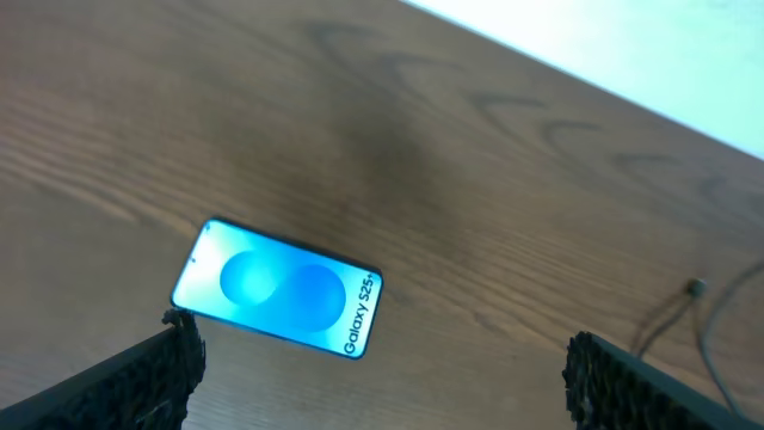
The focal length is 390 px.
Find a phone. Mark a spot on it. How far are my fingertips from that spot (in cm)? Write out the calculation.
Where the fingertips would meet: at (380, 353), depth: about 9.5 cm
Phone: at (271, 286), depth: about 31.3 cm
Ahead = object depth - fingertip depth = 31.3 - 9.5 = 21.8 cm
Right of the fingertips: about -9.1 cm
Down from the fingertips: about 2.3 cm
Straight-line distance = sqrt(ahead^2 + right^2 + down^2) = sqrt(21.8^2 + (-9.1)^2 + 2.3^2) = 23.7 cm
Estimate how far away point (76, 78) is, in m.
0.330
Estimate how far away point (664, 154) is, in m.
0.500
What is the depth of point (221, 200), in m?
0.331
